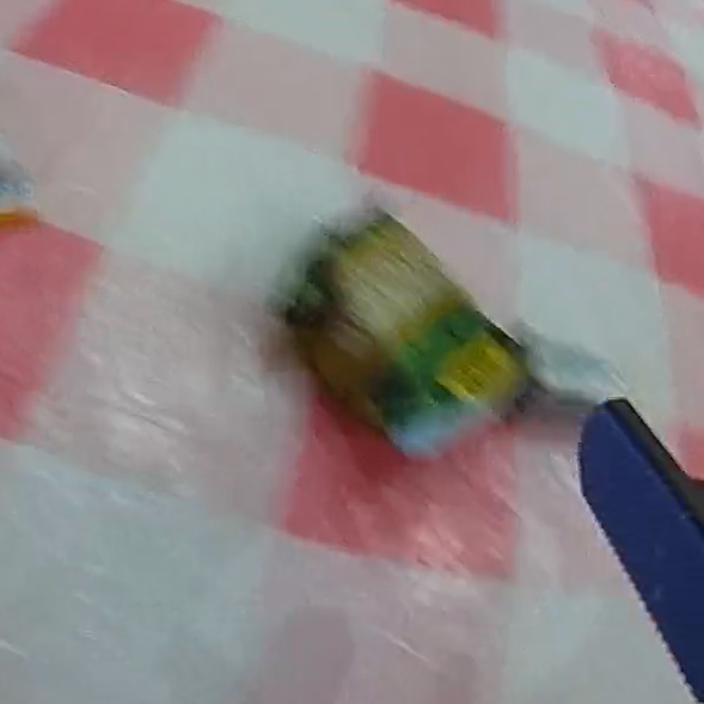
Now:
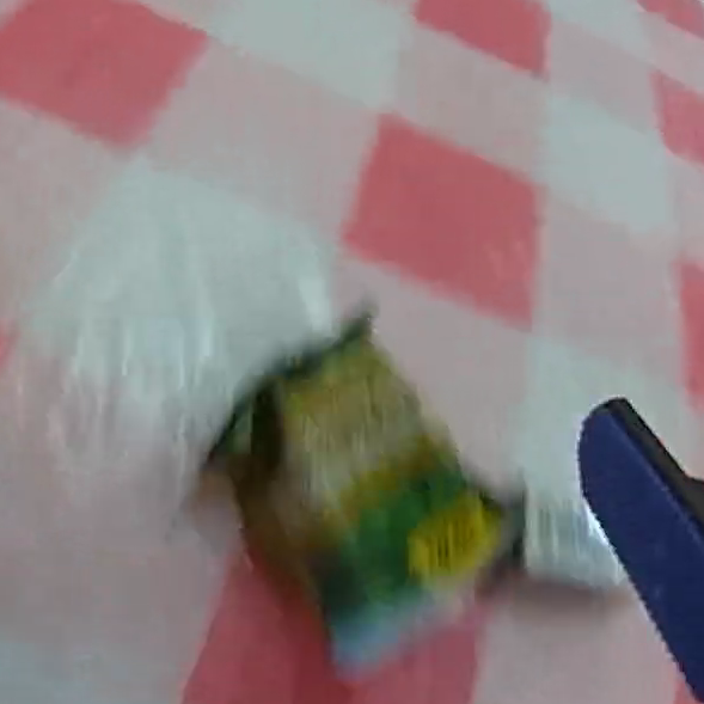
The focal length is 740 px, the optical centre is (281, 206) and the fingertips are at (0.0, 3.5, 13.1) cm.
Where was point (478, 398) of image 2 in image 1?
[484, 273]
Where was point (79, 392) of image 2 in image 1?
[164, 284]
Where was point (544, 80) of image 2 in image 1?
[504, 41]
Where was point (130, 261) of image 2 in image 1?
[190, 185]
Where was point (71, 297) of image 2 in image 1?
[146, 214]
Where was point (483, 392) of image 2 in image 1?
[487, 269]
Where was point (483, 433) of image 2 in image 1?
[492, 296]
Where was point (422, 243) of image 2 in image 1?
[419, 165]
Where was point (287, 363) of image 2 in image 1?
[336, 239]
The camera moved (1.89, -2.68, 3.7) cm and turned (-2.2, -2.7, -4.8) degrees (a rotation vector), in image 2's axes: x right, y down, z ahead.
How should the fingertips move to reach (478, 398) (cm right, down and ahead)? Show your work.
In image 1: (484, 273)
Lens distortion: small
Corrected for the turn = (484, 273) rotated by (2.2, 2.7, 4.8) degrees = (516, 264)
Disparity in y = 264 - 398 = -134 px
Pixels from centre = 264 - 206 = 58 px
Depth = (focal length × move down - pixels from centre × move ahead) / disparity = (740 × (-2.68) - 58 × 3.7) / (-134) = (-1983.2 - 214.6) / (-134) = -2197.8 / (-134) = 16.4 cm
Right of the camera ≈ 4.6 cm
Down from the camera ≈ 4.5 cm
From the fingertips = (right, down, depth) - fingertips = (4.6, 4.5, 16.4) - (0.0, 3.5, 13.1) = (4.6, 1.0, 3.3) cm
Between the fingers? no
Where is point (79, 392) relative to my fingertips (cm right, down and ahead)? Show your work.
In image 1: (164, 284)
Lens distortion: small
Corrected for the turn = (164, 284) rotated by (2.2, 2.7, 4.8) degrees = (195, 246)
Disparity in y = 246 - 392 = -146 px
Pixels from centre = 246 - 206 = 40 px
Depth = (focal length × move down - pixels from centre × move ahead) / disparity = (740 × (-2.68) - 40 × 3.7) / (-146) = (-1983.2 - 148) / (-146) = -2131.2 / (-146) = 14.6 cm
Right of the camera ≈ -4.2 cm
Down from the camera ≈ 3.9 cm
From the fingertips = (right, down, depth) - fingertips = (-4.2, 3.9, 14.6) - (0.0, 3.5, 13.1) = (-4.2, 0.4, 1.5) cm
Between the fingers? maybe
